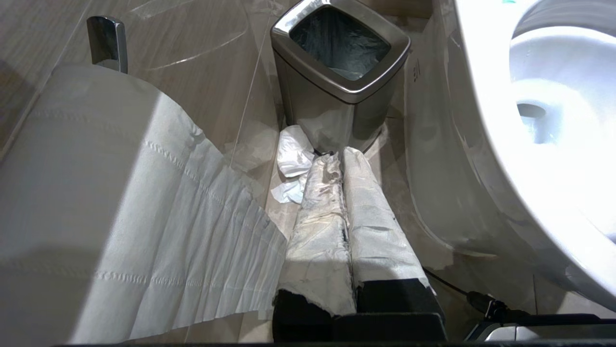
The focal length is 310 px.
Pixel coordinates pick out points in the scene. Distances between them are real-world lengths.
> What's the distance between the point at <513, 144> and the point at <510, 268>? Reply in plain English.
From the point at <513, 144> to the point at <510, 268> it is 47.6 centimeters.
> Checking: how far is the point at <387, 186> from my camera right now? Reply in plain English.
The camera depth at the point at <387, 186> is 75.5 centimeters.
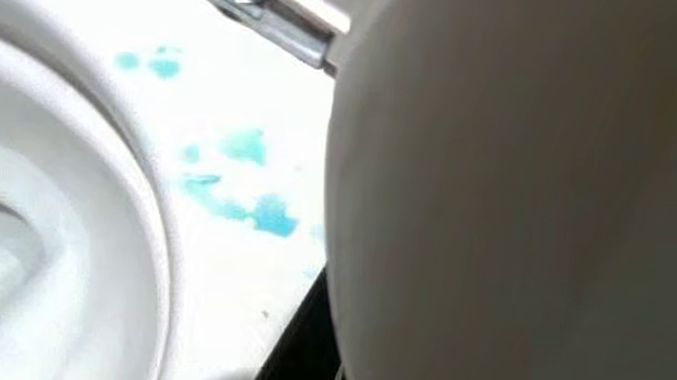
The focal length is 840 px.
> What's the distance between the point at <94, 349> and the point at <300, 274>? Reply in plain English.
From the point at <94, 349> to the point at <300, 274> it is 13.8 centimeters.
> Checking: how far is the point at <200, 66> from my camera right now? Reply in plain English.
The camera depth at the point at <200, 66> is 38.3 centimeters.
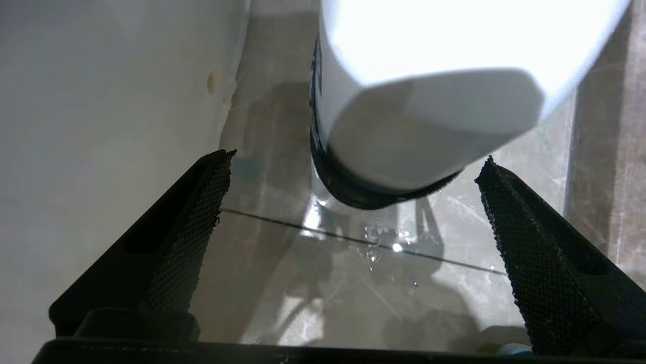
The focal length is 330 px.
> What's the distance between the point at <596, 325> and the point at <286, 100>? Reply in plain English.
From the point at <596, 325> to the point at <286, 100> it is 25.2 centimeters.
> Checking: how far is the point at <208, 324> from my camera right now? Reply in plain English.
The camera depth at the point at <208, 324> is 25.4 centimeters.
